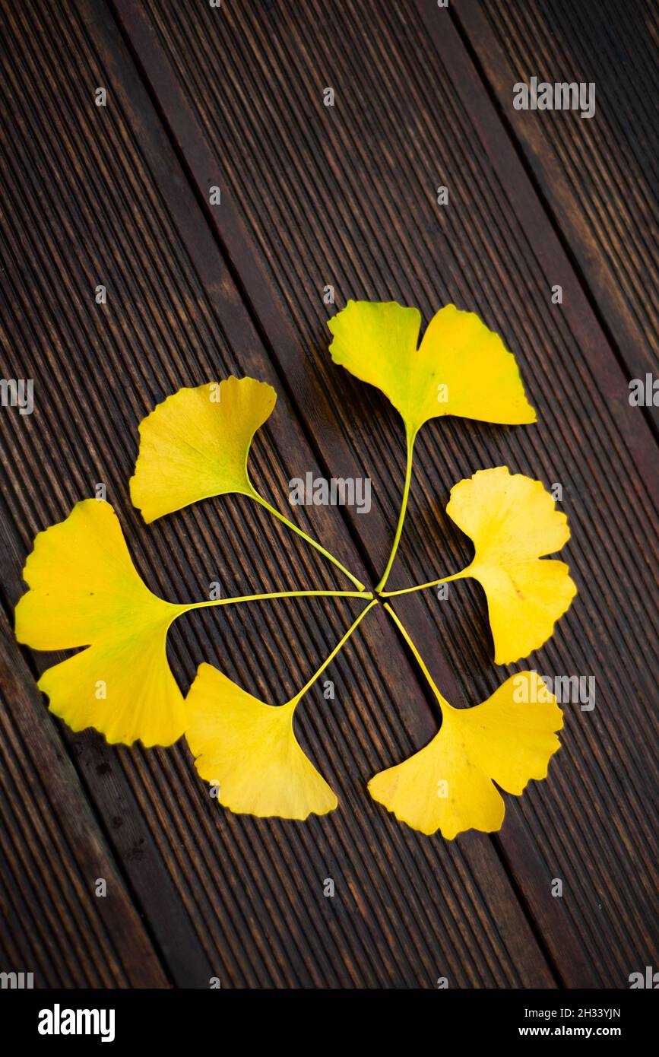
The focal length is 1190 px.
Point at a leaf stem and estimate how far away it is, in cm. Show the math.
Position in the image: (283, 595)
Endpoints: (184, 604), (369, 591)
Size in the image = √((369 − 184)² + (604 − 591)²) = 185 px
Actual size ≈ 6.9 cm
Depth = focal length × actual size ÷ size in the image = 1190 × 6.9 ÷ 185 = 44.4 cm
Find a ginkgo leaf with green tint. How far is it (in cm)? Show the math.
Position in the image: (429, 371)
Endpoints: (342, 309), (522, 424)
Size in the image = √((522 − 342)² + (424 − 309)²) = 214 px
Actual size ≈ 8.1 cm
Depth = focal length × actual size ÷ size in the image = 1190 × 8.1 ÷ 214 = 45.0 cm
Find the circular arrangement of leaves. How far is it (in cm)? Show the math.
Position in the image: (227, 712)
Endpoints: (41, 677), (565, 517)
Size in the image = √((565 − 41)² + (677 − 517)²) = 548 px
Actual size ≈ 20.2 cm
Depth = focal length × actual size ÷ size in the image = 1190 × 20.2 ÷ 548 = 43.9 cm
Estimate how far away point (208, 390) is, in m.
0.440
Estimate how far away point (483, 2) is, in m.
0.489
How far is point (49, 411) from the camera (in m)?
0.443
